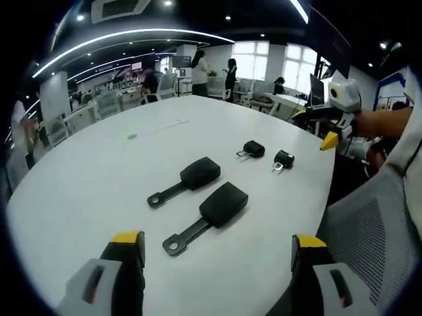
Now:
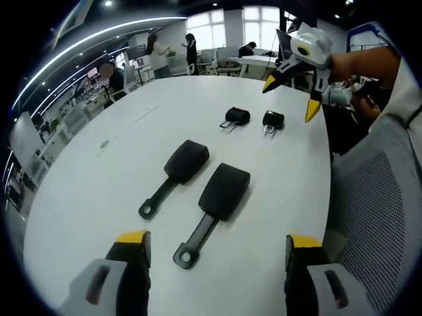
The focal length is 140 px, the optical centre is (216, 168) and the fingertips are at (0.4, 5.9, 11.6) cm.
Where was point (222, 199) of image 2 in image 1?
[220, 208]
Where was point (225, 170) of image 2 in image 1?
[228, 188]
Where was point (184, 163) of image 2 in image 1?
[197, 174]
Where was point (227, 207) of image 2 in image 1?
[222, 217]
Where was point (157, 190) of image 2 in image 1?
[168, 188]
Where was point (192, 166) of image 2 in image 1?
[204, 179]
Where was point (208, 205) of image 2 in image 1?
[206, 211]
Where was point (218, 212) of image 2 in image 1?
[213, 219]
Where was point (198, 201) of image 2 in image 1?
[200, 205]
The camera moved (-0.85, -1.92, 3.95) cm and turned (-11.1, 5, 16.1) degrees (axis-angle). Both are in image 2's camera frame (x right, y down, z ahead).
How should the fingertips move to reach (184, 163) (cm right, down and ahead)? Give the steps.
Match in image 1: (197, 174)
Lens distortion: small
Corrected for the turn = (197, 174) rotated by (11.1, -5, -16.1) degrees = (183, 154)
Parallax in y = 154 - 163 = -9 px, too small to triangulate
Depth: about 21.2 cm
Right of the camera: about -5.0 cm
Down from the camera: about -0.7 cm
From the fingertips = (right, down, depth) - fingertips = (-5.0, -0.7, 21.2) - (0.4, 5.9, 11.6) = (-5.4, -6.6, 9.6) cm
Between the fingers? no
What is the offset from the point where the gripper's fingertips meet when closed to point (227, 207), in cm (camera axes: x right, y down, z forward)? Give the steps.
Match in image 1: (222, 217)
Lens distortion: small
Corrected for the turn = (222, 217) rotated by (11.1, -5, -16.1) degrees = (219, 187)
Parallax in y = 187 - 207 = -20 px
Pixels from centre = 187 - 168 = 19 px
Depth = (focal length * move down - pixels from centre * move ahead) / parallax = (140 * (-1.92) - 19 * 3.95) / (-20) = (-268.8 - 75.05) / (-20) = -343.85 / (-20) = 17.2 cm
Right of the camera = (x - centre x) * depth / focal length = (227 - 216) * 17.2 / 140 = 1.4 cm
Down from the camera = (y - centre y) * depth / focal length = (207 - 168) * 17.2 / 140 = 4.8 cm
From the fingertips = (right, down, depth) - fingertips = (1.4, 4.8, 17.2) - (0.4, 5.9, 11.6) = (1.0, -1.1, 5.6) cm
Between the fingers? no
